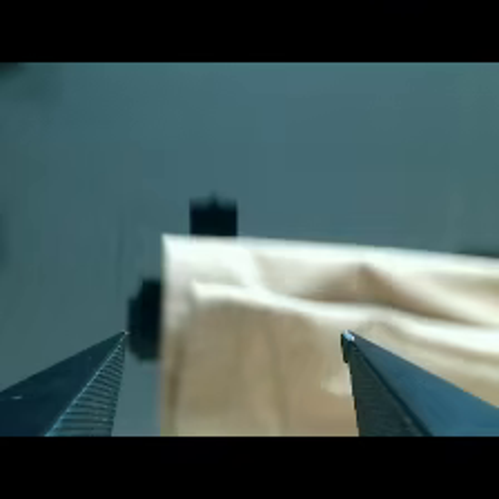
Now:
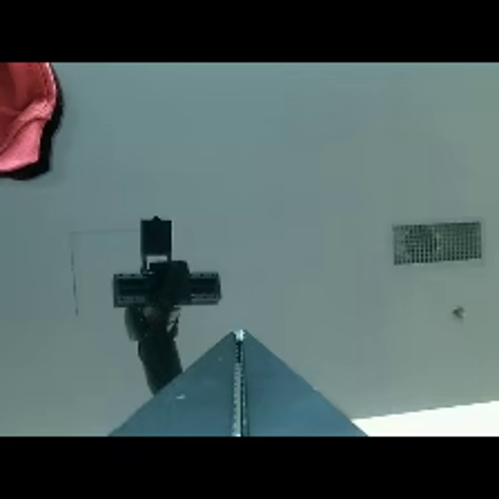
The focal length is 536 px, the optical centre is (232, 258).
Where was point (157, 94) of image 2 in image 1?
out of view
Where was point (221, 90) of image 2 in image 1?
out of view
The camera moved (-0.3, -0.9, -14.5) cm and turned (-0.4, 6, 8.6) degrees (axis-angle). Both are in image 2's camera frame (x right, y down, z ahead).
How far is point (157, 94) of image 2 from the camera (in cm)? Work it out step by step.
Same point in image 1: out of view, so can't triangulate
Depth by eye ≈ 39.0 cm
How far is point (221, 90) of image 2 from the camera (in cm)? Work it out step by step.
Same point in image 1: out of view, so can't triangulate
Depth by eye ≈ 39.7 cm
